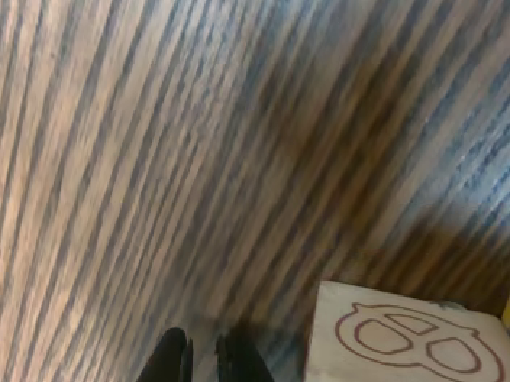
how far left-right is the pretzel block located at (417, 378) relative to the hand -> Right: 29 mm
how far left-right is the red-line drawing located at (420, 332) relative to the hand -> Right: 34 mm
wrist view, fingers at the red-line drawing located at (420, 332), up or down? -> Up
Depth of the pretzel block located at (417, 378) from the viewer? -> Approx. 61 mm
